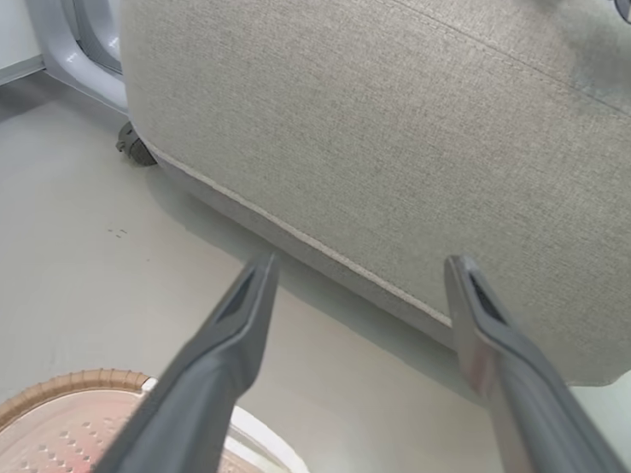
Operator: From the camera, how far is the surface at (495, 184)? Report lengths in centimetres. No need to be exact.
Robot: 27
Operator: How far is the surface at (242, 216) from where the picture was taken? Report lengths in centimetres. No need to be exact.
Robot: 46
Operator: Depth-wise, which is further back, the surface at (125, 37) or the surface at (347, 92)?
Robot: surface at (125, 37)
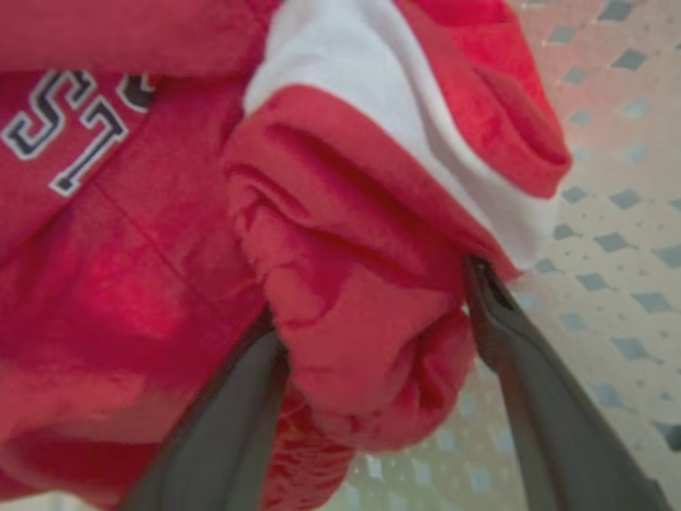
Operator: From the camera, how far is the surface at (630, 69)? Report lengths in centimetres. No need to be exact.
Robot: 8
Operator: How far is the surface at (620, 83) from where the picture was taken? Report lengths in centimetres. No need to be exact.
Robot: 8
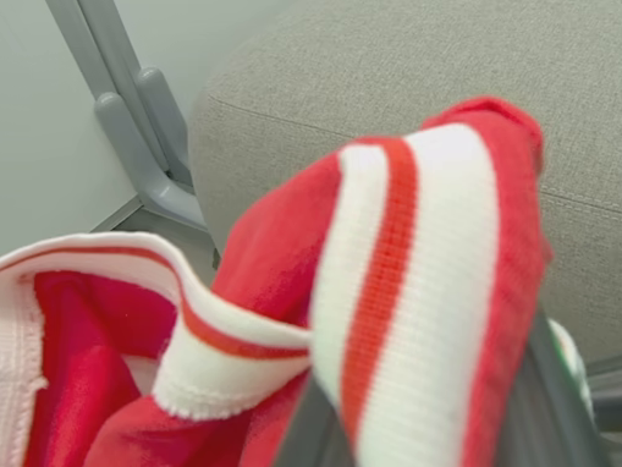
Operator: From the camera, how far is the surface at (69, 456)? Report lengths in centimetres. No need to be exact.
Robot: 13
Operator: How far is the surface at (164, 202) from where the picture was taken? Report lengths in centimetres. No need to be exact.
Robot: 90
